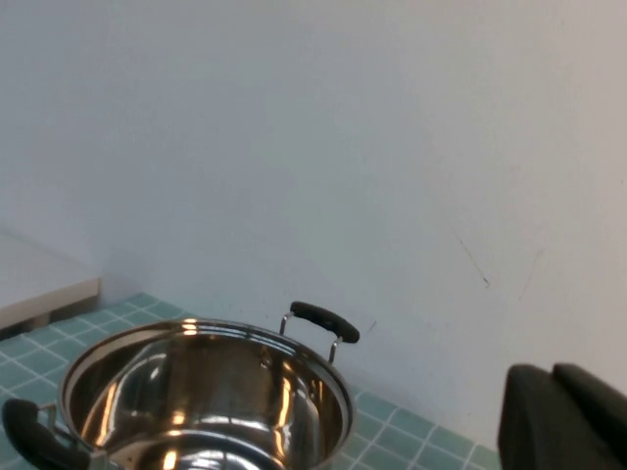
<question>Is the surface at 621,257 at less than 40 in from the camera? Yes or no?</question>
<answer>yes</answer>
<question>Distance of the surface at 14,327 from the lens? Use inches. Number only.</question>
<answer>32.0</answer>
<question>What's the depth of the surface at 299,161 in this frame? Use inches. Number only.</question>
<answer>28.8</answer>
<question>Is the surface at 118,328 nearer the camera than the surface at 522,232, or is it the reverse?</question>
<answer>surface at 522,232</answer>
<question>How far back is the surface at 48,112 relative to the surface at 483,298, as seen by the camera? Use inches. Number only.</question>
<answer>10.2</answer>
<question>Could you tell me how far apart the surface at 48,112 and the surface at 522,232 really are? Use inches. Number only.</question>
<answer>28.3</answer>
